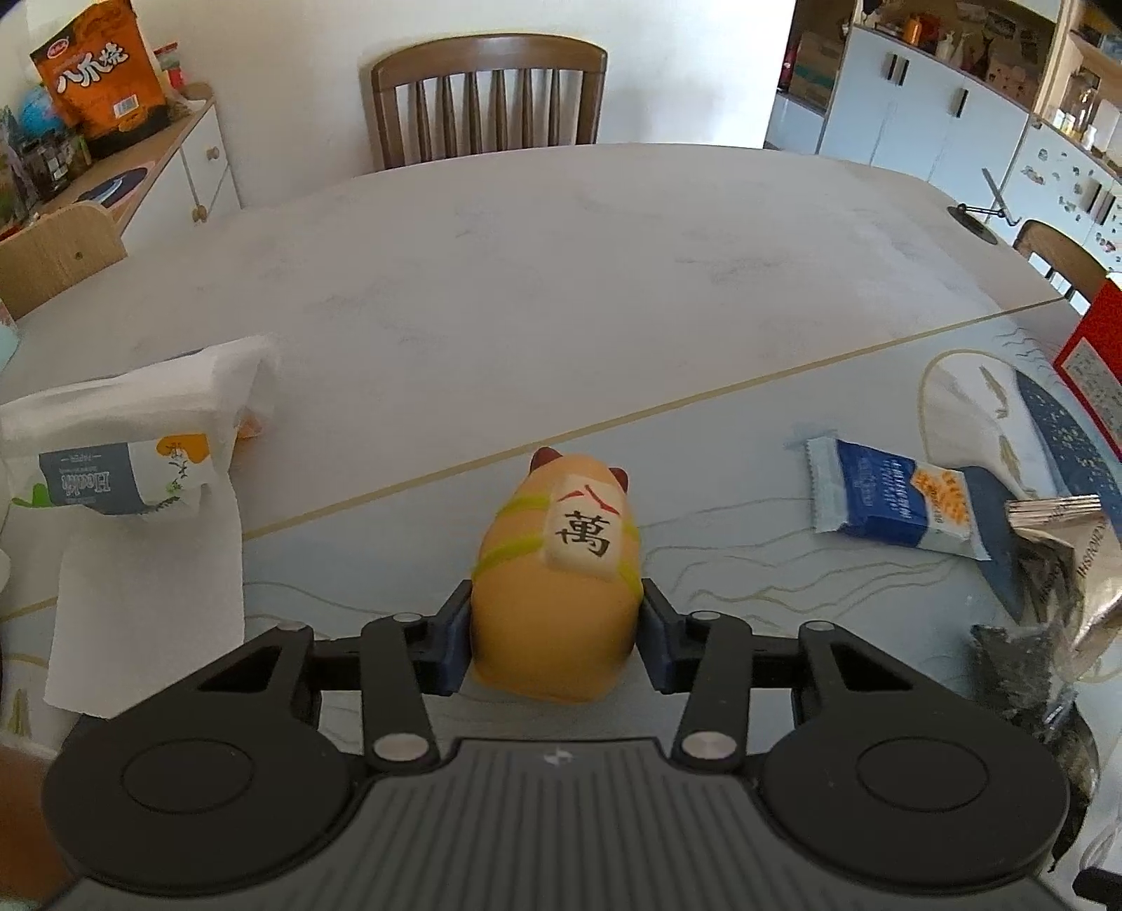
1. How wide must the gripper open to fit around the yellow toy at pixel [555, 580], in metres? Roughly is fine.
0.04 metres.
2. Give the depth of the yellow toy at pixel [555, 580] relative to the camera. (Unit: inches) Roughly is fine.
5 inches.
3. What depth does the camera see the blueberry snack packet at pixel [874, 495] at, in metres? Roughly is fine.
0.19 metres.
